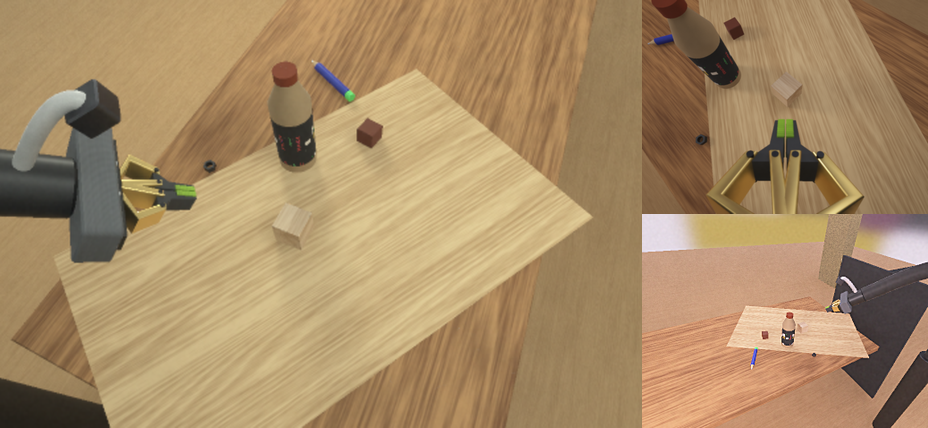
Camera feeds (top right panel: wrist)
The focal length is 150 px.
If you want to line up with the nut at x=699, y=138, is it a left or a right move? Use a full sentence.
With respect to the fingers, the nut at x=699, y=138 is located on the left.
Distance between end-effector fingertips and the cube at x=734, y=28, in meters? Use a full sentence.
The Euclidean distance from the gripper fingertips to the cube at x=734, y=28 is 0.29 m.
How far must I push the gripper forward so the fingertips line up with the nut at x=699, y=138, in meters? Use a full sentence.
Along where the gripper points, the separation between its tips and the nut at x=699, y=138 is 0.10 m.
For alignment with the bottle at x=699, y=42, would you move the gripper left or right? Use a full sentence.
In this image, the bottle at x=699, y=42 sits on the gripper's left.
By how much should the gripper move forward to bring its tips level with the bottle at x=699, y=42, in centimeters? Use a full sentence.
The remaining forward travel before the fingers are even with the bottle at x=699, y=42 is 11 cm.
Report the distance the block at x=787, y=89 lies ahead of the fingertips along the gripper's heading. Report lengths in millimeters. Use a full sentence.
Along where the gripper points, the separation between its tips and the block at x=787, y=89 is 135 mm.
